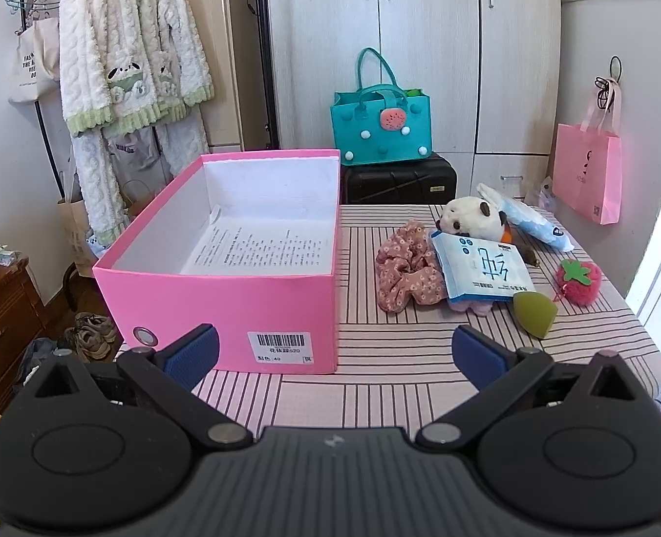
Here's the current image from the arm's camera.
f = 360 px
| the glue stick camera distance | Glue stick not visible |
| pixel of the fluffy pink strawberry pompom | column 576, row 287 |
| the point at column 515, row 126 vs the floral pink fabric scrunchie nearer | The floral pink fabric scrunchie |
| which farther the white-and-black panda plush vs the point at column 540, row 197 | The point at column 540, row 197 |
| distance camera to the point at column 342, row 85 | 1094 millimetres |
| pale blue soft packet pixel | column 533, row 225 |
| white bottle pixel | Not in this picture |
